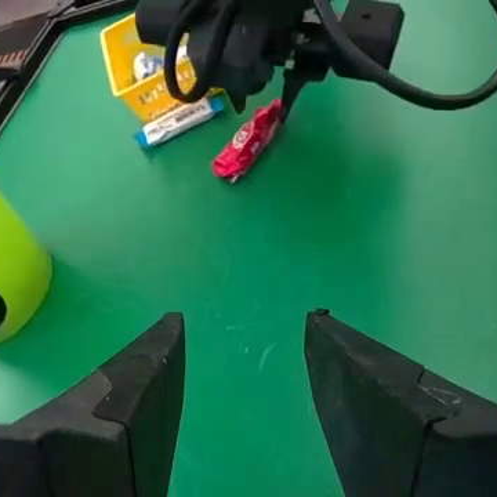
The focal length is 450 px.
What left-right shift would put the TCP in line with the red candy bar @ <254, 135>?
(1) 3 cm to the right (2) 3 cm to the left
(1)
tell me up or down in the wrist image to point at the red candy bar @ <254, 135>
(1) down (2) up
(2)
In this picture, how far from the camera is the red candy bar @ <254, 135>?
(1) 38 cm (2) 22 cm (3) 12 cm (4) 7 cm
(1)
